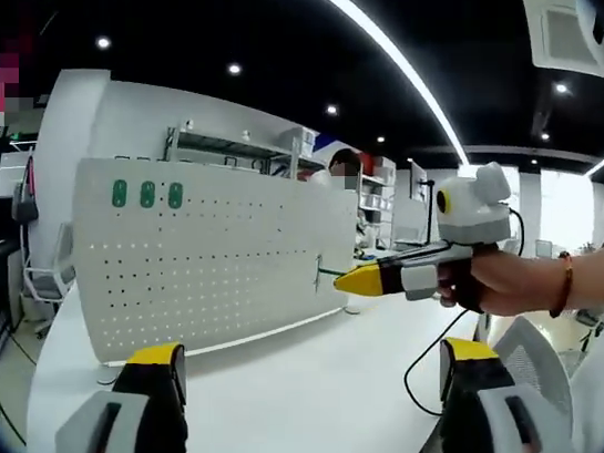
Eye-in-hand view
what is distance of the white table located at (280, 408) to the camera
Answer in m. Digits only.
0.28
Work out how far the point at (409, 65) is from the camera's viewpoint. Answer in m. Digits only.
1.71
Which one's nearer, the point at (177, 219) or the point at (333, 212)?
point at (177, 219)
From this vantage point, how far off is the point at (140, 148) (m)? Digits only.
2.10
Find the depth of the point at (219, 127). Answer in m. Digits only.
2.77
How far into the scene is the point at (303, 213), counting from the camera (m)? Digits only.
0.57
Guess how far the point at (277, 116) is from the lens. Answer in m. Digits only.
3.38
